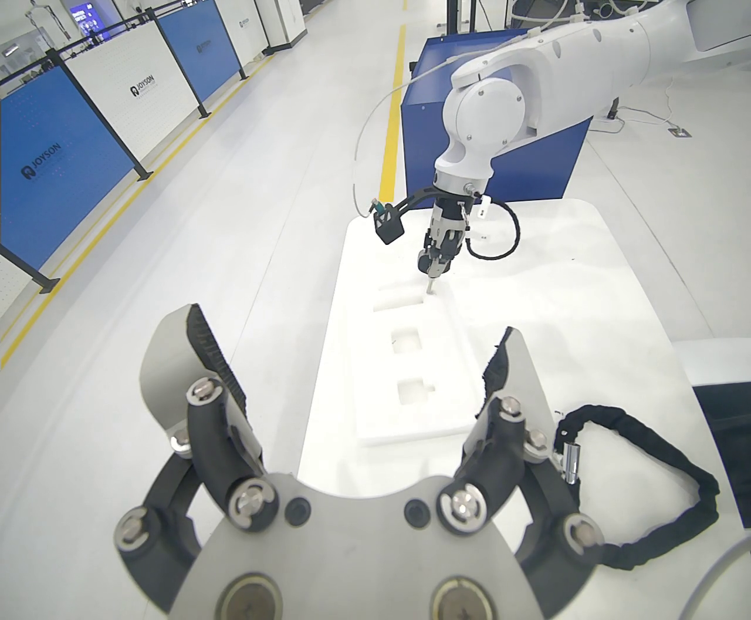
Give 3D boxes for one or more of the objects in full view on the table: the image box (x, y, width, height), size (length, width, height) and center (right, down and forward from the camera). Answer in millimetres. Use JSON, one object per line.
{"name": "white foam tray", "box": [346, 272, 137, 172], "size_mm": [308, 201, 30], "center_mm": [53, 63, 495]}

